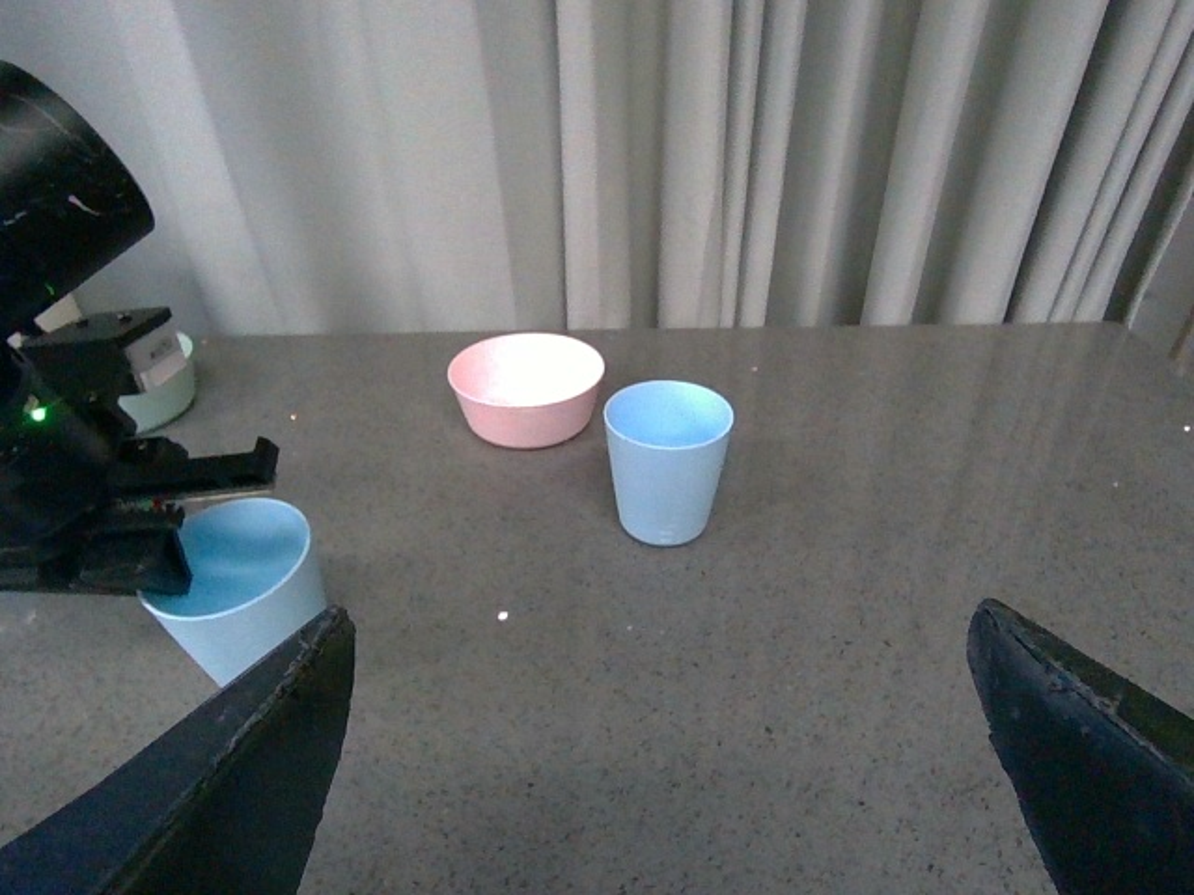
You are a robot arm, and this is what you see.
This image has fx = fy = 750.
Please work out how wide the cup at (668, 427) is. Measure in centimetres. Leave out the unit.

7

